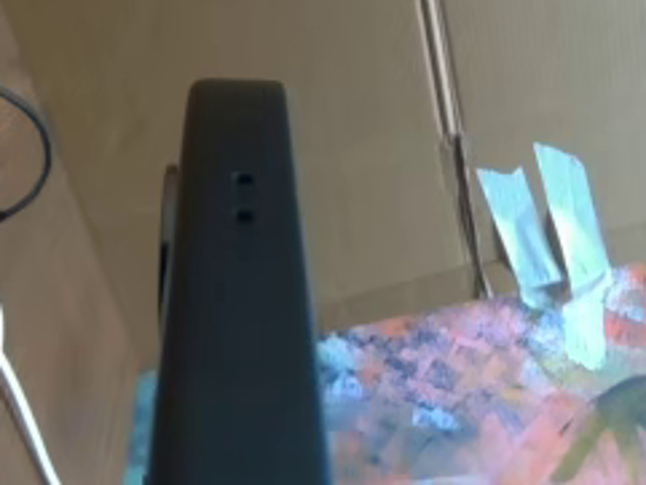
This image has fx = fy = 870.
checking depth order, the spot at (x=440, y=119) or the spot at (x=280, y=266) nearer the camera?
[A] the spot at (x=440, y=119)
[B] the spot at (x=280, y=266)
[B]
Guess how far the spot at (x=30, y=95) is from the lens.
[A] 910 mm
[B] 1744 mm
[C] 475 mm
[A]
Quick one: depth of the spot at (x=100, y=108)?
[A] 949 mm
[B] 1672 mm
[A]
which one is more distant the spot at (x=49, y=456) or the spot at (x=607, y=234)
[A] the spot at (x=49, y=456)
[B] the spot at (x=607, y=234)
[B]
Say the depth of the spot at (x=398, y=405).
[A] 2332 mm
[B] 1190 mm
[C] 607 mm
[B]
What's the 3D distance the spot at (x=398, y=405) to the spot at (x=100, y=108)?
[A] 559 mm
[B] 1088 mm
[A]
